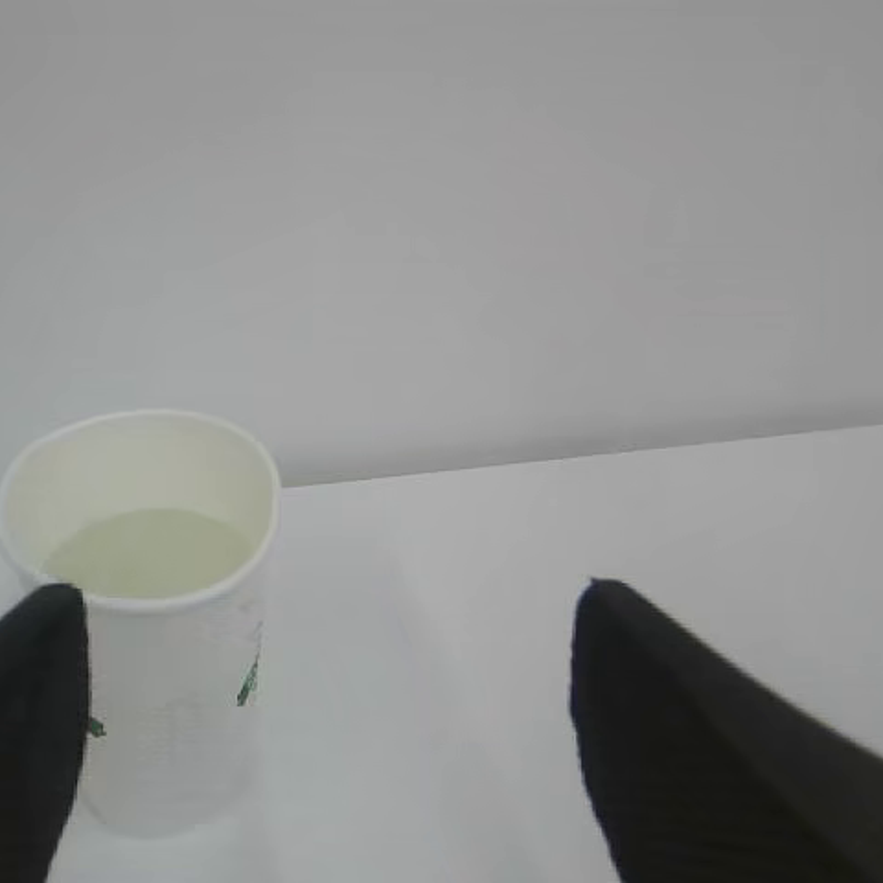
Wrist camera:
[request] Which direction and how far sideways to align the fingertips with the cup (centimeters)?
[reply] 3.9 to the left
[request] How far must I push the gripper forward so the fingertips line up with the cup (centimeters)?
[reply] 9.7
